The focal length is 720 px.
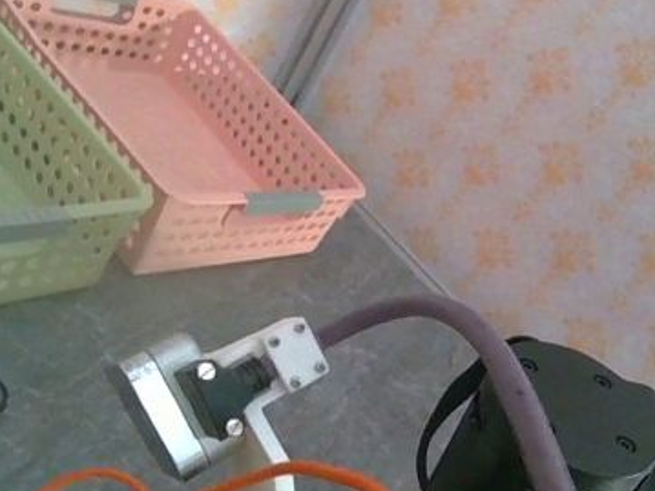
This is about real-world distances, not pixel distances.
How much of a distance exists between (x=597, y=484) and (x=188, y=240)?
1.302 feet

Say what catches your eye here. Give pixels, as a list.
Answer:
- orange cable (291, 468)
- thick lavender arm cable (533, 426)

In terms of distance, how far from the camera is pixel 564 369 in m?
0.222

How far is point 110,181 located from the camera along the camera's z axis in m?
0.488

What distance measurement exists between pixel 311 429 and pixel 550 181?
40.6 cm

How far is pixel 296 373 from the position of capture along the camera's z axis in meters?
0.220

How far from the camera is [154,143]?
0.677 meters

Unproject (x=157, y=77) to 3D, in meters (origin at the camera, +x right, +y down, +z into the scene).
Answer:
(-0.171, -0.169, 0.774)

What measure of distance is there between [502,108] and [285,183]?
262 millimetres

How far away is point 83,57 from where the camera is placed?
71.3 centimetres

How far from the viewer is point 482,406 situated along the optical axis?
0.204m

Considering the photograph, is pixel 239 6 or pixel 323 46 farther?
pixel 323 46

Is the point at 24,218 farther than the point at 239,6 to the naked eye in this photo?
No

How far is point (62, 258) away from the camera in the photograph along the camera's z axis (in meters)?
0.454

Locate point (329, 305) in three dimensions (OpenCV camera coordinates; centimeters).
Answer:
(0.2, 5.2, 62.2)

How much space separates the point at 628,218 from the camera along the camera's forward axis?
2.299 feet

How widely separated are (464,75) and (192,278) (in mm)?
411

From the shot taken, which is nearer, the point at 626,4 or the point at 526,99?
the point at 626,4
